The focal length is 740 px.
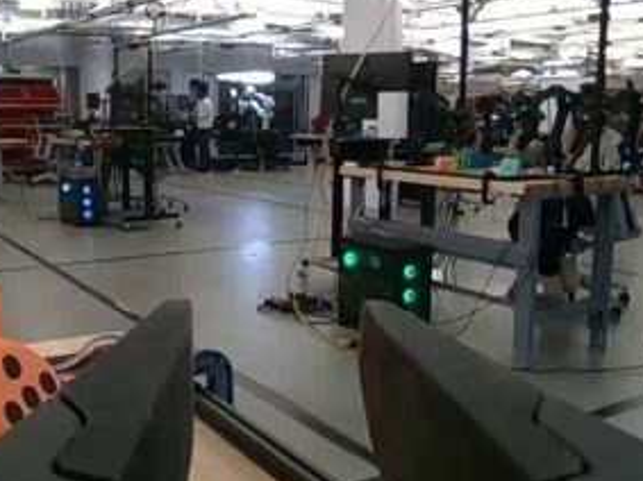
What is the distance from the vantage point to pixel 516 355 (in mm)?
3343

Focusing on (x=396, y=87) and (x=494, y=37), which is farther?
(x=494, y=37)

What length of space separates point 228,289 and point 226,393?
3601 millimetres

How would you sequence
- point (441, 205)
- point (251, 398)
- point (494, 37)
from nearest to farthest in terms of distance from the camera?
point (251, 398) < point (441, 205) < point (494, 37)

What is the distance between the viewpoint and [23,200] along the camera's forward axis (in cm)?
624.8

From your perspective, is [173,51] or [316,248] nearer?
[316,248]

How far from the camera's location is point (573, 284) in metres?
3.624

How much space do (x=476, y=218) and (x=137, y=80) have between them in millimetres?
3233

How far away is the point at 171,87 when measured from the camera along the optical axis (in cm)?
591.2

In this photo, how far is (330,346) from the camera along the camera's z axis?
3540 millimetres

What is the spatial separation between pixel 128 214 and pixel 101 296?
1.972 metres

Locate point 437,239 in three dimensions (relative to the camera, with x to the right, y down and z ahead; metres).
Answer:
(0.529, -0.009, 3.576)

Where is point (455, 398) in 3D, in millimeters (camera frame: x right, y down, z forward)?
(13, 16, 78)

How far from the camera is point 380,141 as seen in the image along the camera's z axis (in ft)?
12.006

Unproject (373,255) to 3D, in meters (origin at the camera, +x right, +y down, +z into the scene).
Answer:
(0.245, 0.069, 3.735)

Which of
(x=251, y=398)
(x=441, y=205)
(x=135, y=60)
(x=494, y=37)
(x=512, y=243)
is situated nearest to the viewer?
(x=251, y=398)

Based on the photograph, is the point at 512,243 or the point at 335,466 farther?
the point at 512,243

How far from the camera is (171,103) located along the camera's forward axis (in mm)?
5918

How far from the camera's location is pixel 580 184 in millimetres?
3034

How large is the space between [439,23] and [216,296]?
244.8cm

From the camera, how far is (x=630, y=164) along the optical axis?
10.806 feet

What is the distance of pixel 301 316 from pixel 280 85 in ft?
8.721

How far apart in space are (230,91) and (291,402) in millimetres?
3584
